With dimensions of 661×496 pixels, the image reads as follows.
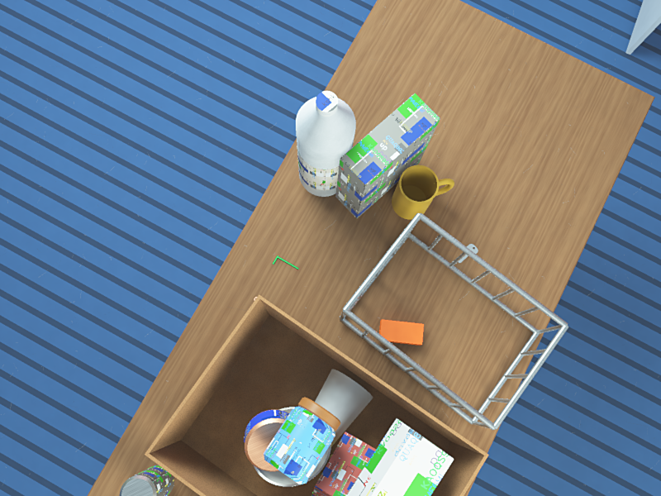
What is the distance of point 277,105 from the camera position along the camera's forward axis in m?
1.94

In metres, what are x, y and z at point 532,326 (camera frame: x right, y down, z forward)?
(0.347, 0.134, 1.144)

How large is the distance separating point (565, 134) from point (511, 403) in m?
0.53

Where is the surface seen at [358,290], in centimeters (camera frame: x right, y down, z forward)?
(4.2, 6.5, 101.4)

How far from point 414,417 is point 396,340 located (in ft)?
0.43

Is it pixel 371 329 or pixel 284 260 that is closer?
pixel 371 329

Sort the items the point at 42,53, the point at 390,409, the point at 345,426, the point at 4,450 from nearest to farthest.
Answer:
1. the point at 345,426
2. the point at 390,409
3. the point at 4,450
4. the point at 42,53

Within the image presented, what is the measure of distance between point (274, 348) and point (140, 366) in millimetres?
788

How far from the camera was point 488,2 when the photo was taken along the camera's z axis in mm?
2028

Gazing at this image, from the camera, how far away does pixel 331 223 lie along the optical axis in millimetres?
1181

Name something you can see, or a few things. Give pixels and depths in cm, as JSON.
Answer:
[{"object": "box", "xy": [385, 155], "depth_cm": 99.0}, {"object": "cup", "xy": [343, 399], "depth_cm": 104.1}, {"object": "jar", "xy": [302, 441], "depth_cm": 89.0}, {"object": "mug", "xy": [418, 190], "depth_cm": 119.3}]

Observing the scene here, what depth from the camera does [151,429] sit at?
1.10 metres

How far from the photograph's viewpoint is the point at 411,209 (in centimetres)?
112.1

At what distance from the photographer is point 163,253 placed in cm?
184.9

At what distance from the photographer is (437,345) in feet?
3.75

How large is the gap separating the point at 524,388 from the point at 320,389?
0.33 metres

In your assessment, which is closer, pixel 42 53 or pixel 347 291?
pixel 347 291

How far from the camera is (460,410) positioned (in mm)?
1113
